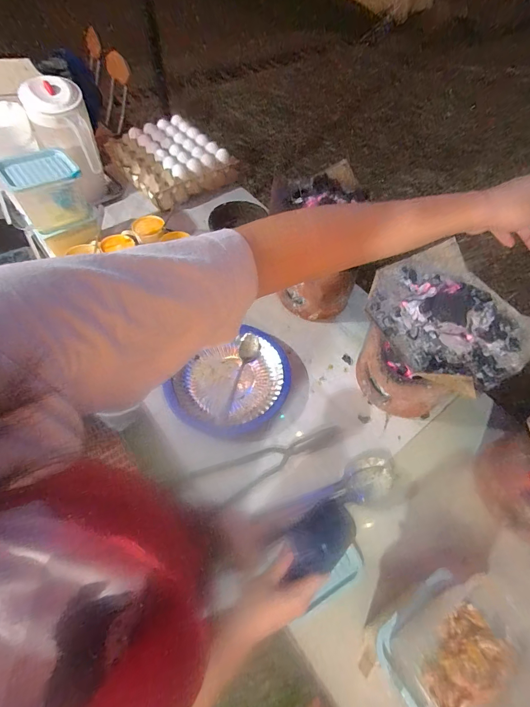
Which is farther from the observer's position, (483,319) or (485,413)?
(485,413)

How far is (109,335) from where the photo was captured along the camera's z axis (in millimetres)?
236

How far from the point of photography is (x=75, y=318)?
0.700 feet

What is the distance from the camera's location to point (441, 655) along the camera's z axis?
0.424 m

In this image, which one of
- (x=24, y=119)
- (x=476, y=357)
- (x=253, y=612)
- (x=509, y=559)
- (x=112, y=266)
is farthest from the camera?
(x=24, y=119)

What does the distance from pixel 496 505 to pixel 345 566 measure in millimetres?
281

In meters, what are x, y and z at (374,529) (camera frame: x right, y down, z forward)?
(0.191, 0.305, 0.594)

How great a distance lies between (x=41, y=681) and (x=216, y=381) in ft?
1.807

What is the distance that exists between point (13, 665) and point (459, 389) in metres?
0.525

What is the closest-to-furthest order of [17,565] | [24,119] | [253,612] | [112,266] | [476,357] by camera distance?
[17,565] < [112,266] < [253,612] < [476,357] < [24,119]

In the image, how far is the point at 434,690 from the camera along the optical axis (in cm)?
40.1

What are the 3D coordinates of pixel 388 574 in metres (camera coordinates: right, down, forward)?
(0.199, 0.358, 0.554)

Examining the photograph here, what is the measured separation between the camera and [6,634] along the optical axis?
171 millimetres

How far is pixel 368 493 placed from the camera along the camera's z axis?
2.026ft

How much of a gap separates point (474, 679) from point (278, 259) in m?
0.506

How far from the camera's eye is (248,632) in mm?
379

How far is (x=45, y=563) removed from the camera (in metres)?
0.193

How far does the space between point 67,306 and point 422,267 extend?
0.629 m

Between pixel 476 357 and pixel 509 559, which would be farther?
pixel 509 559

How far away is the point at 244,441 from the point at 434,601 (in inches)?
14.74

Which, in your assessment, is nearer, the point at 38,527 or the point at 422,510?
the point at 38,527

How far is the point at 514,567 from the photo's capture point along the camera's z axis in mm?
585

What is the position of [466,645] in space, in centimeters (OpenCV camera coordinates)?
(24.0, 34.8, 40.7)
